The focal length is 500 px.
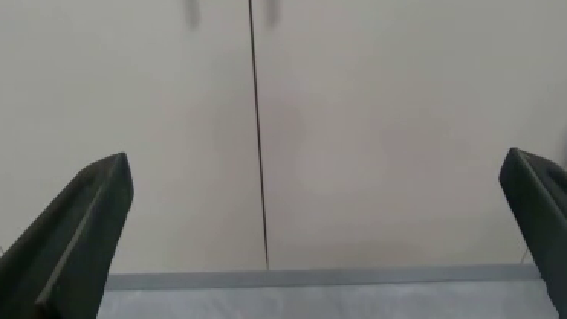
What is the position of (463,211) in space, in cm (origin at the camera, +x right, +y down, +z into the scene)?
(25.5, 7.4, 70.9)

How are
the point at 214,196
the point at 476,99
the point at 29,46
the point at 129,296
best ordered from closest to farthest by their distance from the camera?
the point at 29,46, the point at 476,99, the point at 214,196, the point at 129,296

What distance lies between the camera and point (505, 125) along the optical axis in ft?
2.02

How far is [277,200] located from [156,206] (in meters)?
0.16

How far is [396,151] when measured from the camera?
0.64m

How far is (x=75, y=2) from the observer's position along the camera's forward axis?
0.50 meters

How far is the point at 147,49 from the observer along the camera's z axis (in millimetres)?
533

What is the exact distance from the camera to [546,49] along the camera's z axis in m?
0.55

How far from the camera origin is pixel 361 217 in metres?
0.71

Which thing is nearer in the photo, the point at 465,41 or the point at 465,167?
the point at 465,41

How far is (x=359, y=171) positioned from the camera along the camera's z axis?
2.158ft

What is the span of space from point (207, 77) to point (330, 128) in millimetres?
160

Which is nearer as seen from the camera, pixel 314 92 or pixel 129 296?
pixel 314 92

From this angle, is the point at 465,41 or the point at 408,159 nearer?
the point at 465,41

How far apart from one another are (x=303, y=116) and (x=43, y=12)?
0.29 metres

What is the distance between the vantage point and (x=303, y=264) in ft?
2.56

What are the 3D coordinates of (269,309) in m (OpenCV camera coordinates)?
(-0.025, 0.258, 0.852)

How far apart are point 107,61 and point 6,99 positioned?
12.9cm

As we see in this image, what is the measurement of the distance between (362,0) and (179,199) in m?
0.35

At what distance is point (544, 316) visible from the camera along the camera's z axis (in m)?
0.83

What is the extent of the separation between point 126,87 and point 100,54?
4.5 cm

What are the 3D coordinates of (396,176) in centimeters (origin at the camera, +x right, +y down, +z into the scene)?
(14.8, 2.3, 66.3)

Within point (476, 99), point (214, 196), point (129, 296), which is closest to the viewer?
point (476, 99)
